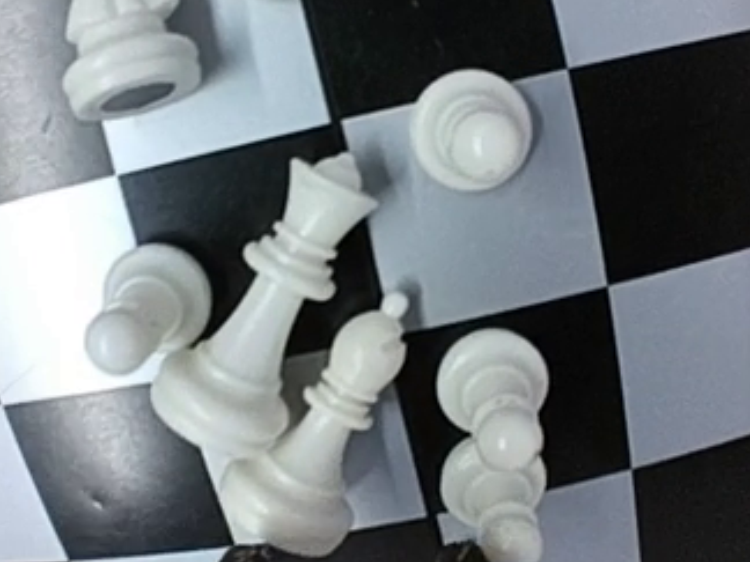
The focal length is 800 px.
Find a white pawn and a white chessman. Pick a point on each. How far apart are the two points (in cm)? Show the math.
White pawn: at (491, 373), depth ≈ 10.4 cm
White chessman: at (285, 500), depth ≈ 9.9 cm
Offset across the image ≈ 3.2 cm
Depth offset = 10.4 - 9.9 = 0.5 cm
Straight-line distance = √(offset across the image² + depth offset²) = √(3.2² + 0.5²) = 3.2 cm
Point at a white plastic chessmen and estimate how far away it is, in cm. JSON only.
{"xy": [135, 65], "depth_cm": 9.1}
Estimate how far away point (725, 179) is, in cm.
10.6
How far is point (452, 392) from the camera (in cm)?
10.7
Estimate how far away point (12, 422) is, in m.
0.12
